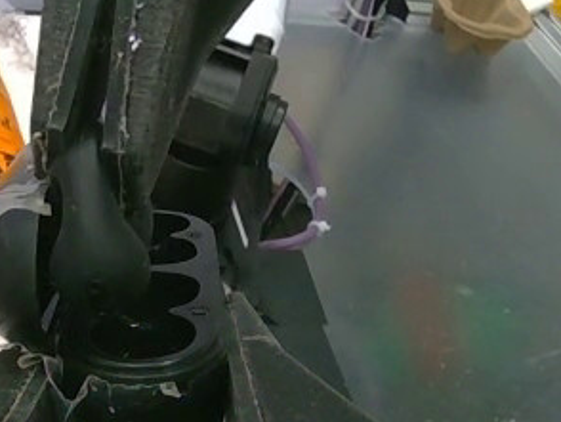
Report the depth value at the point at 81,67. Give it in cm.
8.8

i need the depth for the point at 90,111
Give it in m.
0.092

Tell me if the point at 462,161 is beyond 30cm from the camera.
Yes

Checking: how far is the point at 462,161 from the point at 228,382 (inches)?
24.3

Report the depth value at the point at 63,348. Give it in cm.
9.5

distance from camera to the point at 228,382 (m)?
0.102

